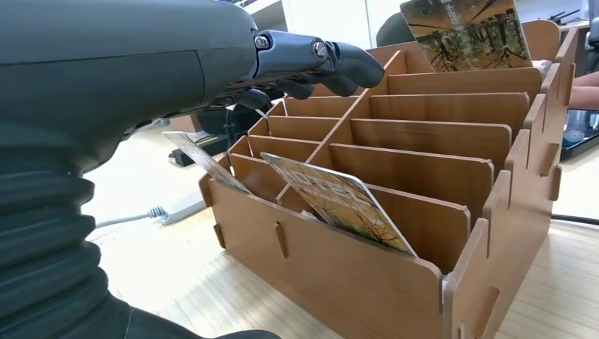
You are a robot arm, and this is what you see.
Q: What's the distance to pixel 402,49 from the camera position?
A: 22.5 centimetres.
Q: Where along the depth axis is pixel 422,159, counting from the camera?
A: 14.3 centimetres.
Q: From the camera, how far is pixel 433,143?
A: 15.9 centimetres.
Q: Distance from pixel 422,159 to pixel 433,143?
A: 2.2 centimetres.
